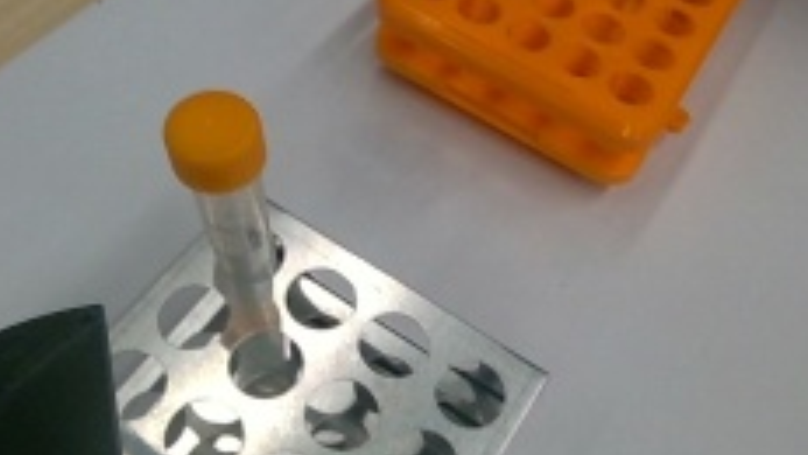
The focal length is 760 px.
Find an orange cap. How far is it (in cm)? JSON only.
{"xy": [211, 124], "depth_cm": 16.1}
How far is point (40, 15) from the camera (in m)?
0.363
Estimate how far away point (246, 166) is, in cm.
16.4
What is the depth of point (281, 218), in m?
0.216
